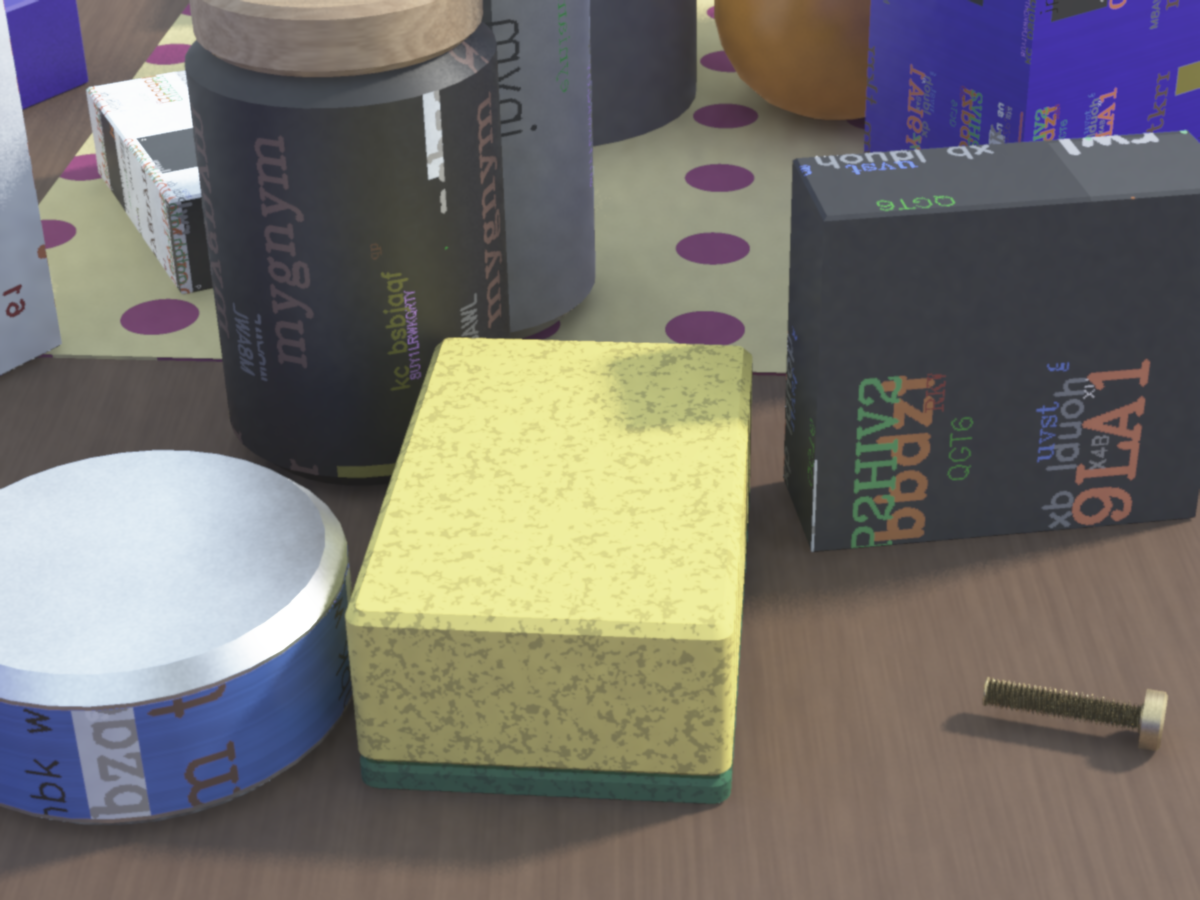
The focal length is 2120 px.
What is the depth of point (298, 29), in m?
0.433
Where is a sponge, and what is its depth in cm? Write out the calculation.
Location: (560, 575)
Opposite edges: (365, 557), (744, 575)
Apparent size = sqrt((744 - 365)^2 + (575 - 557)^2) = 379 px
Actual size: about 7.1 cm
Depth = focal length * actual size / apparent size = 2120 * 7.1 / 379 = 39.7 cm
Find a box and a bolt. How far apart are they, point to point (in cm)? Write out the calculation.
Box: at (993, 339), depth: about 44.5 cm
Bolt: at (1083, 708), depth: about 40.8 cm
Gap in the image plane: about 7.4 cm
Depth gap = 44.5 - 40.8 = 3.7 cm
Straight-line distance = sqrt(gap in the image plane^2 + depth gap^2) = sqrt(7.4^2 + 3.7^2) = 8.3 cm
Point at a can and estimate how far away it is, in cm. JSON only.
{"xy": [164, 634], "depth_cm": 38.7}
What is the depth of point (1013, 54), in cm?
50.1
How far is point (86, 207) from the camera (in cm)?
63.0
